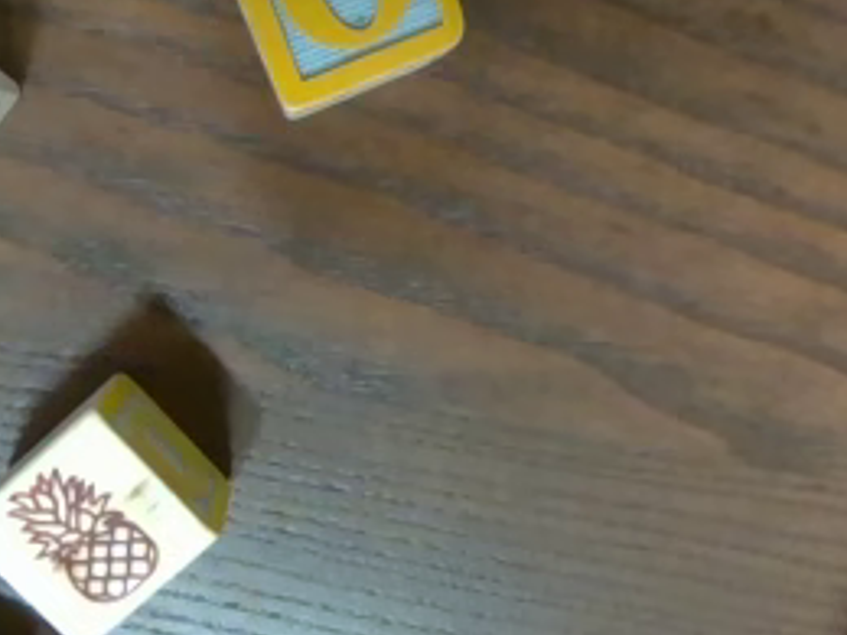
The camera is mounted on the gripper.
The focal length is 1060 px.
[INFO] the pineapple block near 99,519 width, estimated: 38 millimetres.
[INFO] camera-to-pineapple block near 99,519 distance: 167 millimetres.
